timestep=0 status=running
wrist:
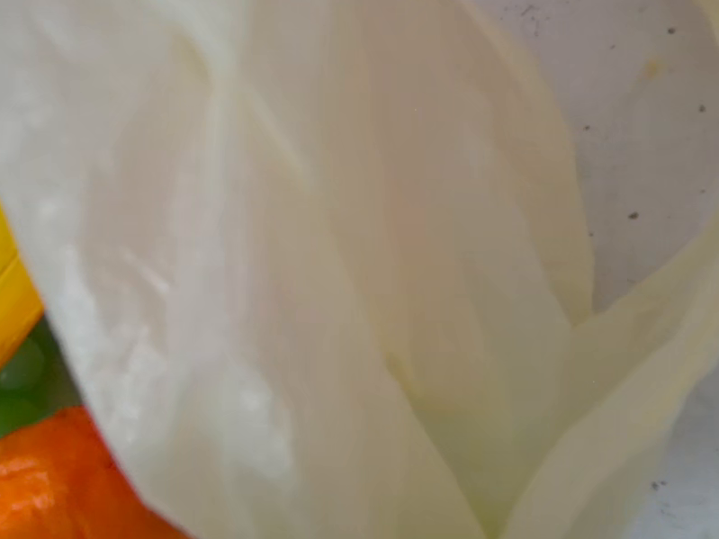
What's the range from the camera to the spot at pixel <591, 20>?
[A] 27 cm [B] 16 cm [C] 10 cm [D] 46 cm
B
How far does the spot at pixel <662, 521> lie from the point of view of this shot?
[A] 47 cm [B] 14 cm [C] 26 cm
B
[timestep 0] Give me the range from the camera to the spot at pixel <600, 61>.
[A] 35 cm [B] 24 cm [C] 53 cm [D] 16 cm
D
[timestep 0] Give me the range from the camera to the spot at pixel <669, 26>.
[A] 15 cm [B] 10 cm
A
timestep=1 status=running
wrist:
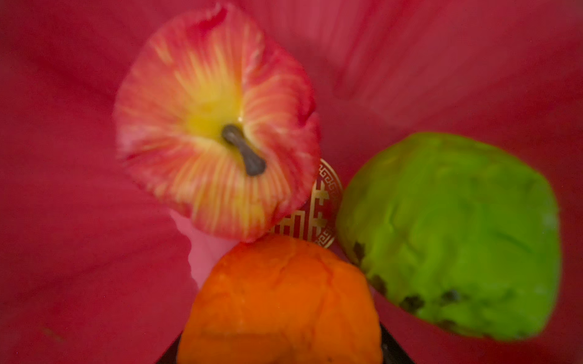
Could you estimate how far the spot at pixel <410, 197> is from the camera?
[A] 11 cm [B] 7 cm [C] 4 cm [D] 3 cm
B
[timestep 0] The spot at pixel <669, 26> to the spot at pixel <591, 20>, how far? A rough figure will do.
2 cm.
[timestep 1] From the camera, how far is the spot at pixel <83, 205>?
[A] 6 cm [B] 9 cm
B
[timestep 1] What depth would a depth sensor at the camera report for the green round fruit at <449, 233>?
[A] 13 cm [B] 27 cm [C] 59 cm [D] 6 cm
D
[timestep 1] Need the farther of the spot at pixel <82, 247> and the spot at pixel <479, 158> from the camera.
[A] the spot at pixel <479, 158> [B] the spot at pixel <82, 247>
B
